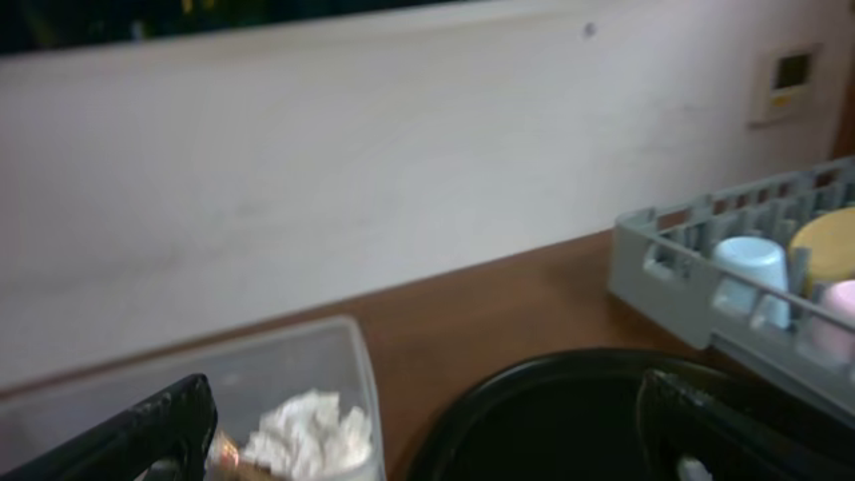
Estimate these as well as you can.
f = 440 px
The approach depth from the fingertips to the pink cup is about 8.0 in.
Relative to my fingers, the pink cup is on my right.
